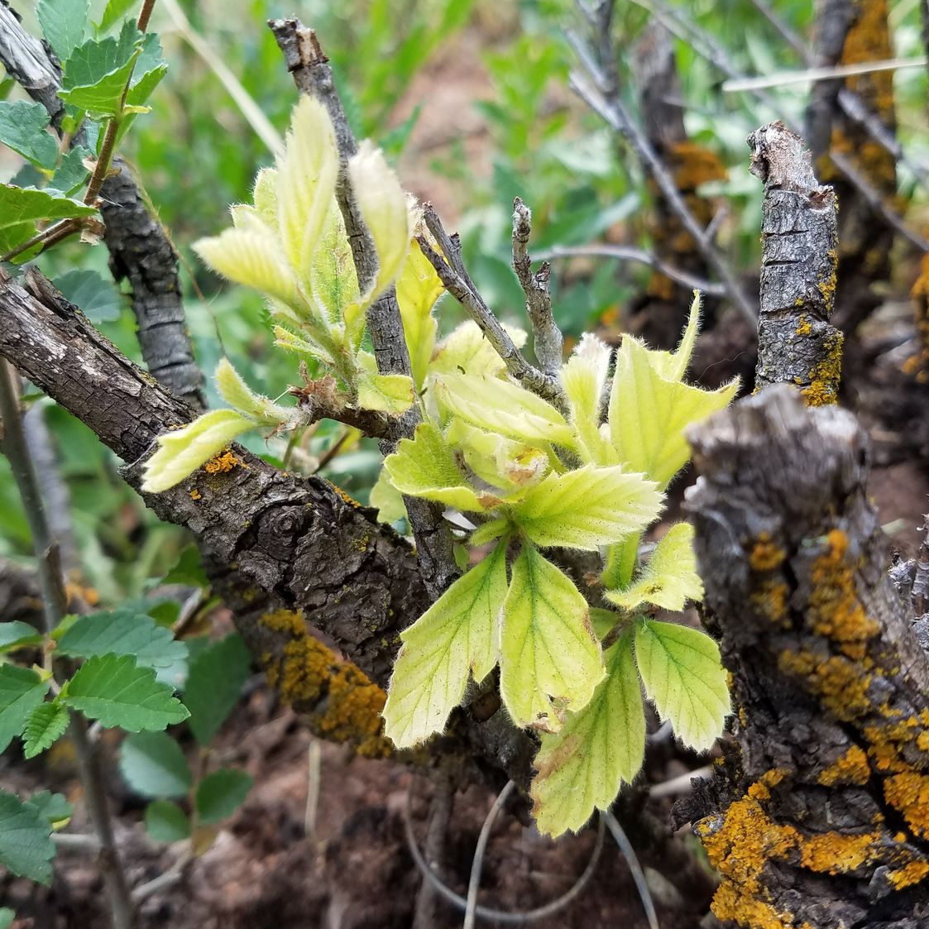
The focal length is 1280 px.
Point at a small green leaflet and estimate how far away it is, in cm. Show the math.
Pixel: (447, 652)
Edge pixels: (395, 742), (505, 547)
Size in pixels = √((505 - 395)² + (742 - 547)²) = 224 px
Real size ≈ 4.2 cm
Distance = focal length × real size / size in pixels = 1280 × 4.2 / 224 = 24.0 cm
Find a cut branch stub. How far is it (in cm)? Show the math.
Pixel: (795, 270)
Edge pixels: (781, 123), (806, 403)
Size in pixels = √((806 - 781)² + (403 - 123)²) = 281 px
Real size ≈ 5.9 cm
Distance = focal length × real size / size in pixels = 1280 × 5.9 / 281 = 26.9 cm
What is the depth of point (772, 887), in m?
0.250
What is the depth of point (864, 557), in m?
0.220
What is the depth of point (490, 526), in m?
0.248
